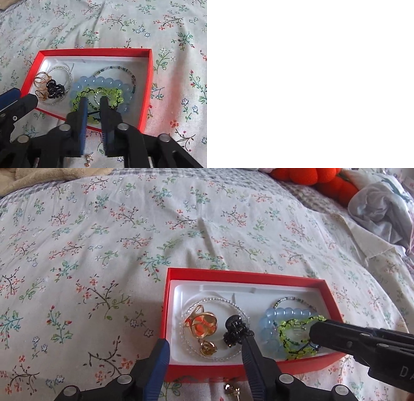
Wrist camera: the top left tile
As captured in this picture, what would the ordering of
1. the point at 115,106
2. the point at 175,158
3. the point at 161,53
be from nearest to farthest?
1. the point at 175,158
2. the point at 115,106
3. the point at 161,53

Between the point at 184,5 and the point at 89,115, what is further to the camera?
the point at 184,5

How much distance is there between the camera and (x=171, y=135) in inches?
5.64

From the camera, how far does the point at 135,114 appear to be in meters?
0.13

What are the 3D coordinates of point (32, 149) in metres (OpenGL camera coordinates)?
(-0.039, -0.039, -0.064)

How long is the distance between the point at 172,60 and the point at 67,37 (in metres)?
0.22

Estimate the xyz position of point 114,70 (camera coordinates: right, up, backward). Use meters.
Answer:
(0.014, 0.016, -0.164)

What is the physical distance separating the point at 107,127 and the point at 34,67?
176mm

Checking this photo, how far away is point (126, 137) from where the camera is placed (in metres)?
0.07

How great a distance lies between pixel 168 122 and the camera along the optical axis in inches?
6.04

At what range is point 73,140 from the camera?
0.07 metres

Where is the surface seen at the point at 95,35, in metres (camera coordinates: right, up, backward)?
(-0.015, 0.094, -0.251)

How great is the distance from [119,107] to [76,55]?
10.2cm

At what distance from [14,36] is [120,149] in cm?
51.9

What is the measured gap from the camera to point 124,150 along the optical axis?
69 millimetres

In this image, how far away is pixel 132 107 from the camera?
0.14m

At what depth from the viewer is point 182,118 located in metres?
0.15

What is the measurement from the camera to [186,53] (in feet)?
0.58

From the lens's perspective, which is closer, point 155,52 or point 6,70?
point 155,52

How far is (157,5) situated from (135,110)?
0.26 meters

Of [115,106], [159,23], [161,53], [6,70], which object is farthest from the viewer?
[6,70]

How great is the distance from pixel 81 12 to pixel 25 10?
11.42 inches
